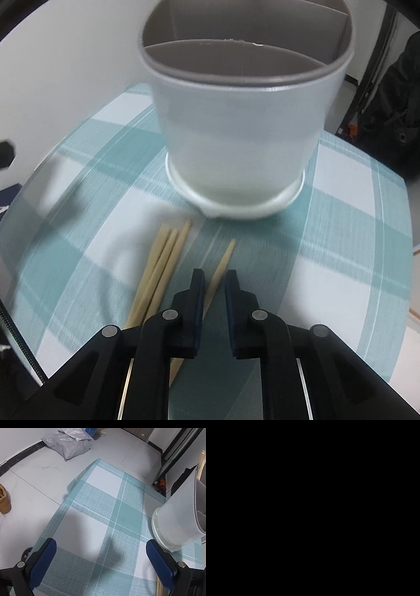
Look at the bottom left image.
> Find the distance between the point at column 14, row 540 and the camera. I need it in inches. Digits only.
18.0
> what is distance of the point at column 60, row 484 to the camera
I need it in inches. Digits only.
29.0
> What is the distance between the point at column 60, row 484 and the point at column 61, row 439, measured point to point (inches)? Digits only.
18.3
